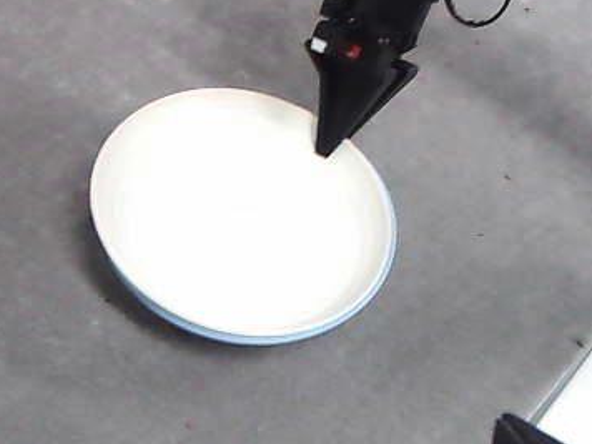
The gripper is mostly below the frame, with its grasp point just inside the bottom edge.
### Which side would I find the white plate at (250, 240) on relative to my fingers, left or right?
right

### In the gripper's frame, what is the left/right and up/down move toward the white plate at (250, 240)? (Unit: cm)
right 2.2, down 10.4

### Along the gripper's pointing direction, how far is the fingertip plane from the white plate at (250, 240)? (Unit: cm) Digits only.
40.2

